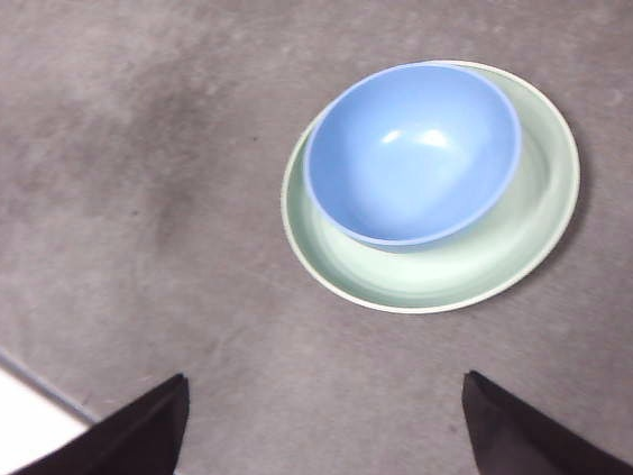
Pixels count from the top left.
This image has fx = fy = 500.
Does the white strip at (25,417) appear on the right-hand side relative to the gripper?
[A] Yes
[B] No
[B] No

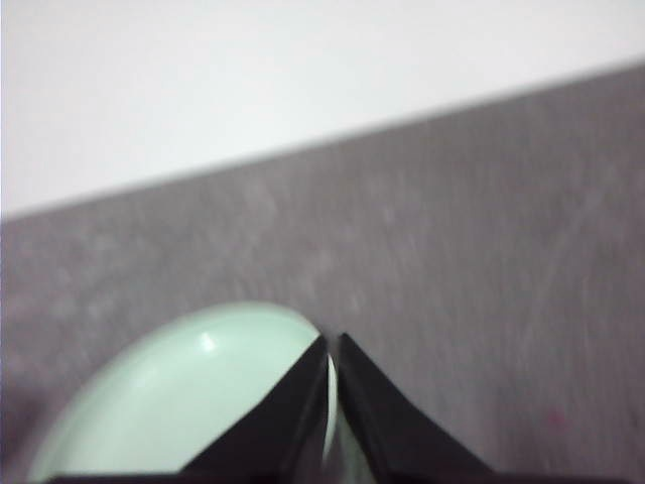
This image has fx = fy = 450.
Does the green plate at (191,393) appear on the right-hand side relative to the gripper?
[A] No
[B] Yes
[A] No

